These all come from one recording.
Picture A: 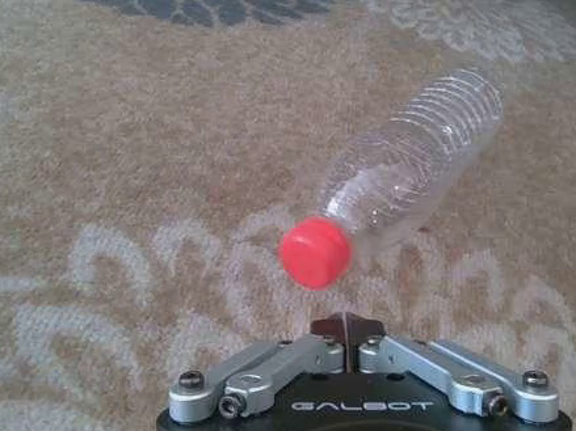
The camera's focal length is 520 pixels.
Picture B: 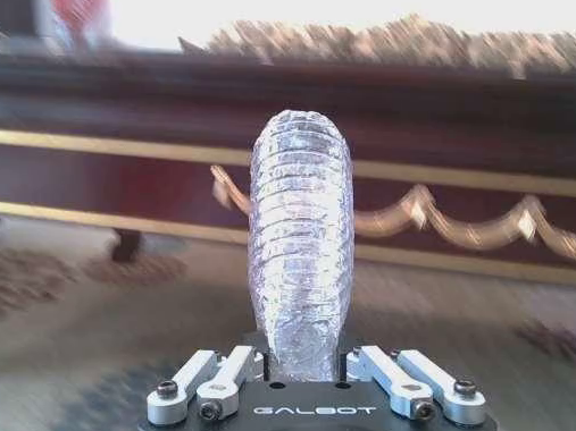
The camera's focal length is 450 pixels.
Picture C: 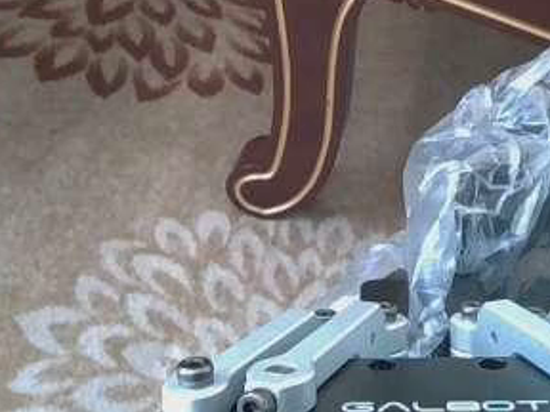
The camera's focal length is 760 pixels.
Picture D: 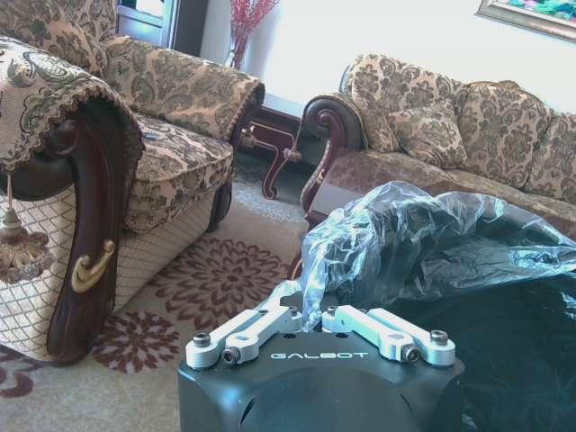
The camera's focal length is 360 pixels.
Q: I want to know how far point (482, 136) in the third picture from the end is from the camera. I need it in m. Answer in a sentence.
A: It's 0.467 meters away.
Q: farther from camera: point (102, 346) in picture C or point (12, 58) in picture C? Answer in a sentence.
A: Point (12, 58) in picture C is further.
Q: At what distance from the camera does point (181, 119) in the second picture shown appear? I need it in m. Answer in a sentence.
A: It's roughly 0.512 meters from the lens.
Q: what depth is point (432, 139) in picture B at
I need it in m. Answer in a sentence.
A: The depth is 0.477 meters.
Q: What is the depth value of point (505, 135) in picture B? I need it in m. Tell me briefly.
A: About 0.462 meters from the camera.
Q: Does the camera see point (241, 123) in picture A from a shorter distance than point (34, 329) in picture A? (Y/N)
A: N
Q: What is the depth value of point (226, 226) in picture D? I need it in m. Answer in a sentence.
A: The depth is 1.617 meters.
